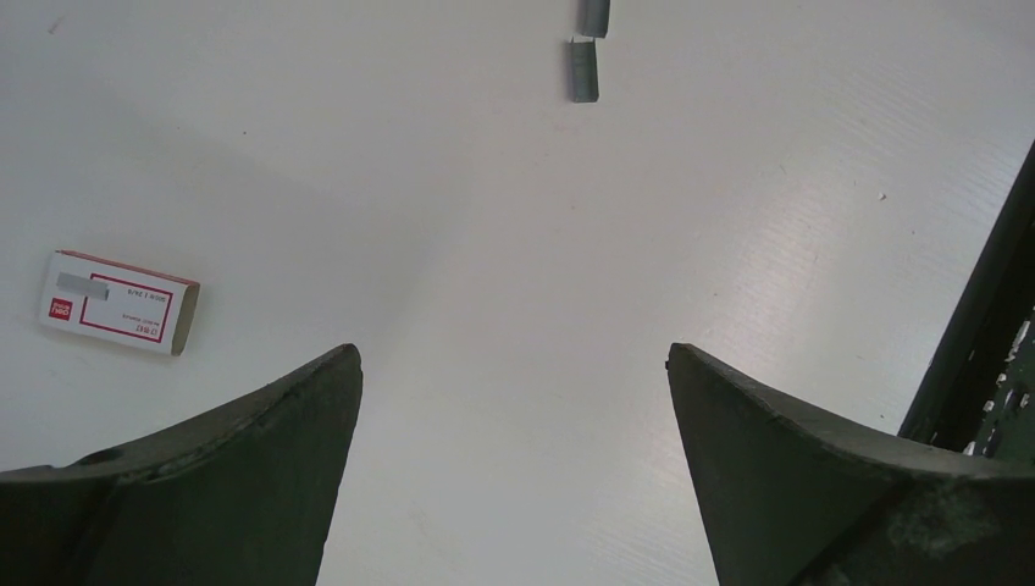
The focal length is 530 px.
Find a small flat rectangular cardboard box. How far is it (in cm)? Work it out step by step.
Position in the image: (119, 302)
Opposite edges: (44, 285), (191, 321)
Apparent size = √((191 − 44)² + (321 − 285)²) = 151 px
True size ≈ 7.3 cm
Distance = focal length × true size / apparent size = 530 × 7.3 / 151 = 25.6 cm
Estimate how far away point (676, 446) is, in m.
0.30
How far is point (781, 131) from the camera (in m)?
0.30
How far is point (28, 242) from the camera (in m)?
0.28
